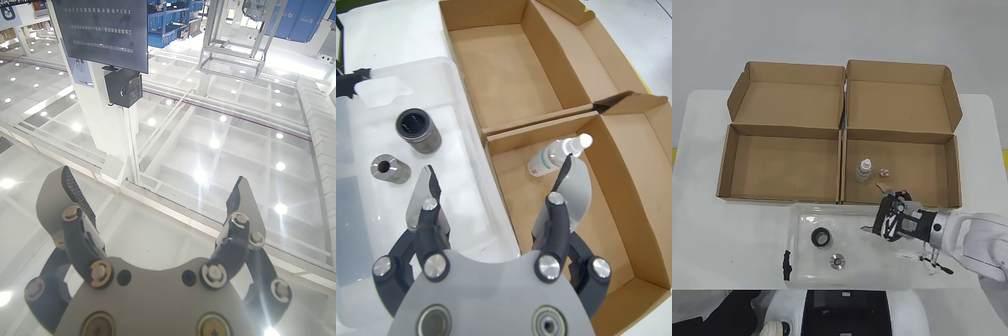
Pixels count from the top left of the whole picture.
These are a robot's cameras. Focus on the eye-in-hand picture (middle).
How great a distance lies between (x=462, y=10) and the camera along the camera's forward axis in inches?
11.81

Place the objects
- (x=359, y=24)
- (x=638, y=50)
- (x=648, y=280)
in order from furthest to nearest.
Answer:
1. (x=638, y=50)
2. (x=359, y=24)
3. (x=648, y=280)

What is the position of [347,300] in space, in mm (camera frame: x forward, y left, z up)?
(207, 244, -210)

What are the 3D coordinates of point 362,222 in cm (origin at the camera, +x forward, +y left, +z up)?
(23.2, 23.0, -8.9)

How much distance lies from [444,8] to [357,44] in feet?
0.724

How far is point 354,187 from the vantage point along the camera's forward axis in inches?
9.42

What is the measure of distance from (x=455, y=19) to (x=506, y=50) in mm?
134

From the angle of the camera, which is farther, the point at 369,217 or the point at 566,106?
the point at 566,106

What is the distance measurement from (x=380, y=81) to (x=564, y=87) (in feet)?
1.081

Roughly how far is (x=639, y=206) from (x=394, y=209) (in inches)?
15.93

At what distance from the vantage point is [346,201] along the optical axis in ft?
0.765

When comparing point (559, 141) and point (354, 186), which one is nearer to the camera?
point (559, 141)

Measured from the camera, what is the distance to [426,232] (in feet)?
0.241

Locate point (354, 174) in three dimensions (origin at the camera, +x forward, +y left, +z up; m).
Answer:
(0.242, 0.259, -0.012)

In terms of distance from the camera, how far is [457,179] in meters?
0.270

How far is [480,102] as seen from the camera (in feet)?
0.996

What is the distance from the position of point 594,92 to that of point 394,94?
1.180 feet

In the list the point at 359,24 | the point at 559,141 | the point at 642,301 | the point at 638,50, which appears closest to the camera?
the point at 559,141

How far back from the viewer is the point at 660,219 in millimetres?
250

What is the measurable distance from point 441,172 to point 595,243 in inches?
12.30

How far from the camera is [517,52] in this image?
1.139 feet

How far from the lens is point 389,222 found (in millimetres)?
240

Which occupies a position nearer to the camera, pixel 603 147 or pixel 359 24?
pixel 603 147
